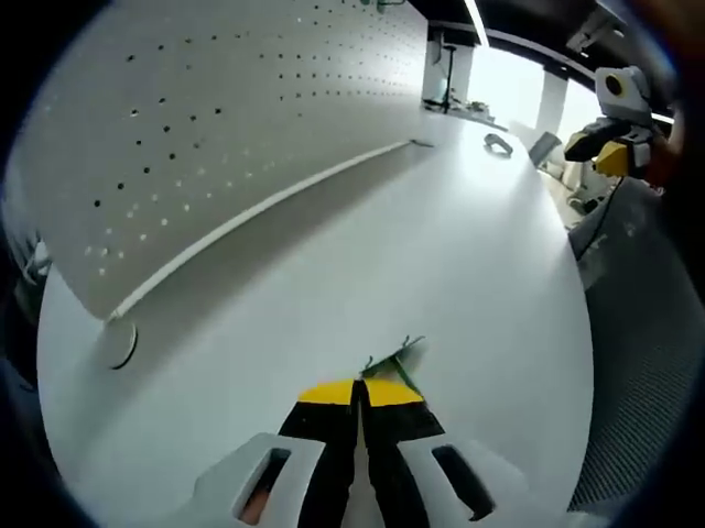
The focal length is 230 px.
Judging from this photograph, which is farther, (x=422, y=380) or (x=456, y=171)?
(x=456, y=171)

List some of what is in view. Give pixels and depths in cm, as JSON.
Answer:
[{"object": "thin green hook assembly", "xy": [393, 360], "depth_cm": 13.6}, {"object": "white table", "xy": [463, 275], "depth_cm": 19.1}, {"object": "tabletop", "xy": [463, 253], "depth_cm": 21.3}]

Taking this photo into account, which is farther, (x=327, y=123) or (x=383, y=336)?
(x=327, y=123)

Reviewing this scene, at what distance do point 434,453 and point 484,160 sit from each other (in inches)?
25.53

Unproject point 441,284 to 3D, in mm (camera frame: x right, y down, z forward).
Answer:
(69, 13, 183)

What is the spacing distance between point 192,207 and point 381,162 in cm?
32.2

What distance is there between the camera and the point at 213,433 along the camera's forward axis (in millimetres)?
91

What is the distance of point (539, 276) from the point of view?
0.193 metres

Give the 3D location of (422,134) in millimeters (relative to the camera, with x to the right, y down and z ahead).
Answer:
(211, -428, 638)

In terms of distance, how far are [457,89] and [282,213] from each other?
18.244 ft

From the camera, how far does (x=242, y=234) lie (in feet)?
0.726

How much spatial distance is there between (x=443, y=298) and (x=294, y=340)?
114 mm

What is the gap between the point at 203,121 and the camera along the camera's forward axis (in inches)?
5.56

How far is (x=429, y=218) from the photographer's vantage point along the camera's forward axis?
0.840 feet

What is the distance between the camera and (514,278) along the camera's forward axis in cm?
19.0

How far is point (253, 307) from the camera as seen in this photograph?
0.160 m

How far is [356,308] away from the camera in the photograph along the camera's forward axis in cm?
16.4

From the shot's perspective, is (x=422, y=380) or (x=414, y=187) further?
(x=414, y=187)
